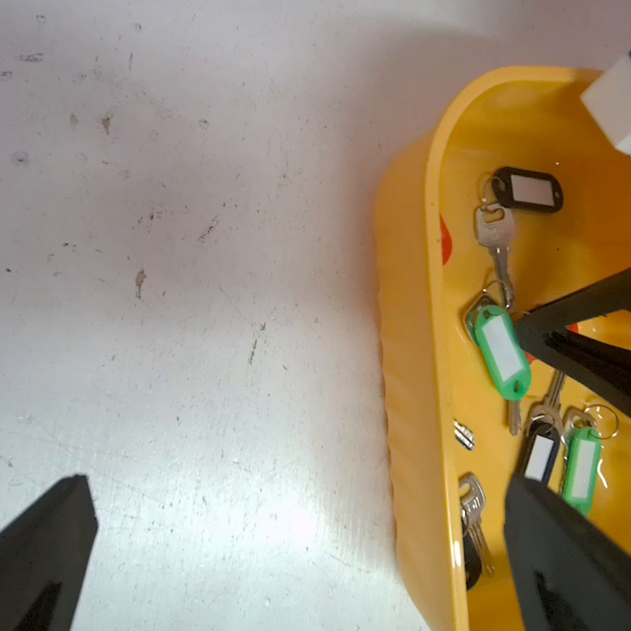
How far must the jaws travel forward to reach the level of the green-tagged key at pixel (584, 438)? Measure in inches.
4.5 in
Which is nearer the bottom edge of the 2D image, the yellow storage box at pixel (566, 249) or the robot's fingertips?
the robot's fingertips
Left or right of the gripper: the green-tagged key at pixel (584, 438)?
right
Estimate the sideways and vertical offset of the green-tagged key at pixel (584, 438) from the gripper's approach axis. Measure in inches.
6.4 in right; 4.3 in down
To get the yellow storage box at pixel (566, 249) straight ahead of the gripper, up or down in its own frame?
down
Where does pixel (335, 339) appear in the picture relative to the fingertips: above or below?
above
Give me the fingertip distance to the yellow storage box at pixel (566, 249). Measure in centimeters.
22.8 cm
